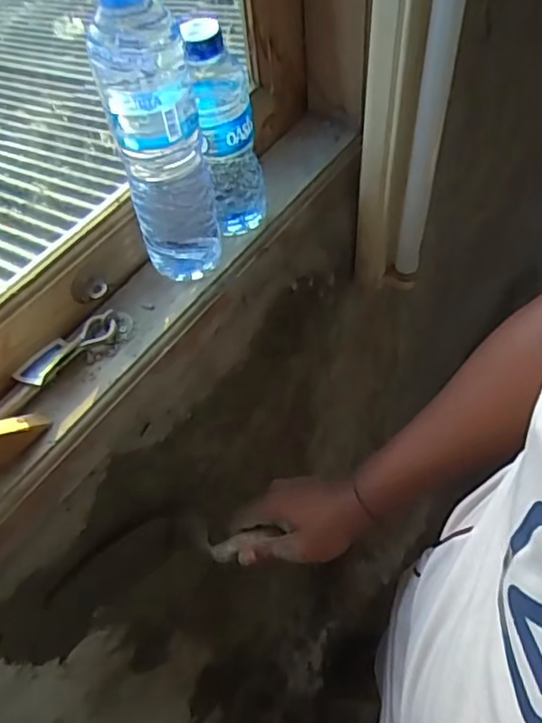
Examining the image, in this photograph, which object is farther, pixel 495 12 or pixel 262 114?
pixel 495 12

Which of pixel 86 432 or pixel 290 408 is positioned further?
pixel 290 408

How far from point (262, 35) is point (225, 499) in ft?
1.529

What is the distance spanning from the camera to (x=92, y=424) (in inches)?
18.19

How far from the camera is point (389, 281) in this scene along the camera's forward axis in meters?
0.697

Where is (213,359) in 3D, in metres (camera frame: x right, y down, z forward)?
(-0.054, -0.001, 0.560)

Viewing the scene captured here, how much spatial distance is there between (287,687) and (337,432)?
2.189ft

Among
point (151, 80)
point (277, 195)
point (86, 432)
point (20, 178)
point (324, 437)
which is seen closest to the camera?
point (151, 80)

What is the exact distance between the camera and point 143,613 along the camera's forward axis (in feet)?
2.157

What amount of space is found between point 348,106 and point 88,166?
6.996 feet

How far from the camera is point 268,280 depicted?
57.7 centimetres

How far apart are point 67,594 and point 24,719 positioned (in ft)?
0.480

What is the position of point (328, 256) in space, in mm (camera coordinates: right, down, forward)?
(59, -109, 635)

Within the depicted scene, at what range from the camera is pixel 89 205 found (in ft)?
7.594

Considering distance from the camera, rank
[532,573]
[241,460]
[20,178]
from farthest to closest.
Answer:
1. [20,178]
2. [241,460]
3. [532,573]

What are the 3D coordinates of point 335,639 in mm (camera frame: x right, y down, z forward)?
(140, 609, 1310)

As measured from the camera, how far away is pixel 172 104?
0.400 m

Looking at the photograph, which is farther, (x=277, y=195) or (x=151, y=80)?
(x=277, y=195)

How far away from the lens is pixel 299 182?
585 millimetres

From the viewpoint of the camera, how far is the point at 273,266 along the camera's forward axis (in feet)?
1.886

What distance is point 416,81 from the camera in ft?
1.820

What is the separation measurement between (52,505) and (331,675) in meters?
0.986

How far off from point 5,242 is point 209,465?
6.097ft
